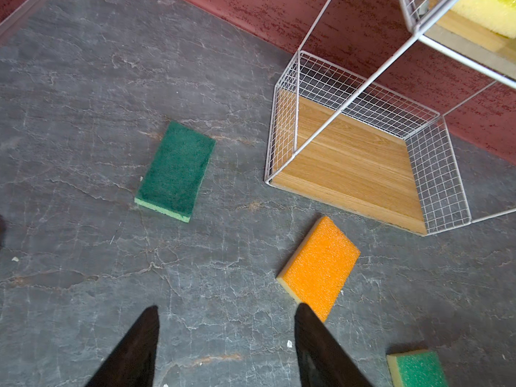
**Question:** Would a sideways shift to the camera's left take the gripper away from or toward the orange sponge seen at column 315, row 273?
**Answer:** away from

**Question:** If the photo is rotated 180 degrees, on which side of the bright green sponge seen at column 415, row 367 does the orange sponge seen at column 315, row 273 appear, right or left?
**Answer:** right

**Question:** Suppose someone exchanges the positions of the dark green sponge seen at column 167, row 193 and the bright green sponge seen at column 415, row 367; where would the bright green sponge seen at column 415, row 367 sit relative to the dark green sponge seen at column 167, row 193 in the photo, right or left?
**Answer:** left

